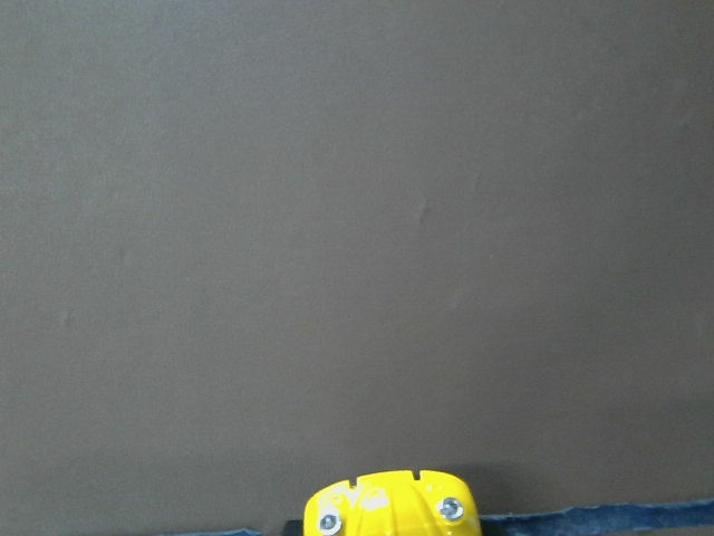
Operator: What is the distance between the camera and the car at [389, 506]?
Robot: It's about 13.4cm away.
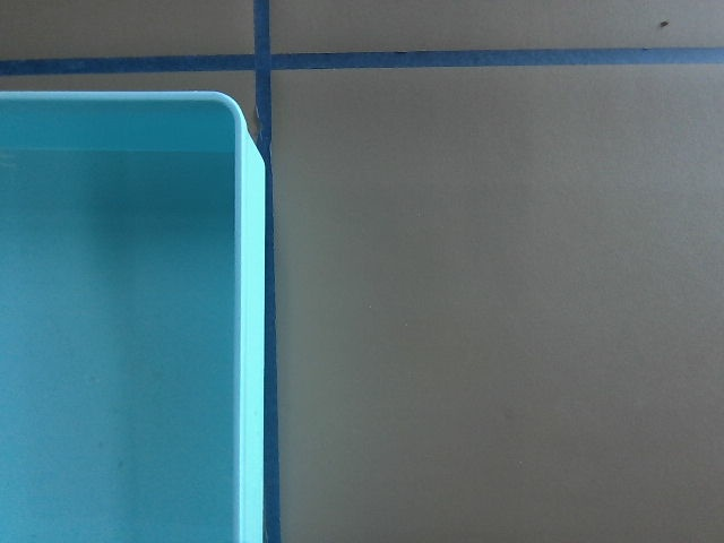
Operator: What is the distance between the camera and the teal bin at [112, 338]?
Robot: It's about 34.9cm away.
